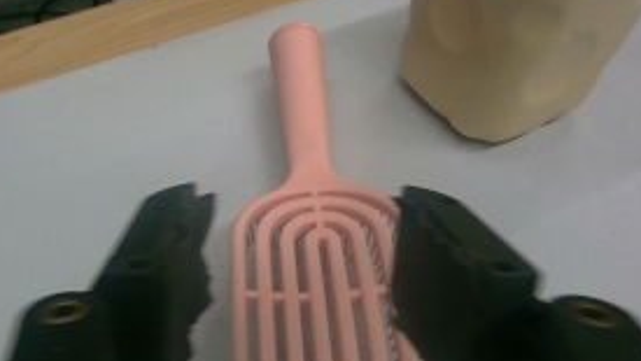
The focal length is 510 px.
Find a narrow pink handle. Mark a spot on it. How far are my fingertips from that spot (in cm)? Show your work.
Where the fingertips would meet: at (294, 243), depth ≈ 11.4 cm
Narrow pink handle: at (294, 43), depth ≈ 26.7 cm
Ahead = object depth − fingertip depth = 26.7 − 11.4 = 15.3 cm
Right of the fingertips ≈ 1.3 cm
Down from the fingertips ≈ -9.6 cm
Total distance = √(ahead² + right² + down²) = √(15.3² + 1.3² + (-9.6)²) = 18.1 cm
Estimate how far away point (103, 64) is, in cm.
32.1
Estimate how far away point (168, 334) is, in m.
0.080
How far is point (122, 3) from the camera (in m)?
0.397
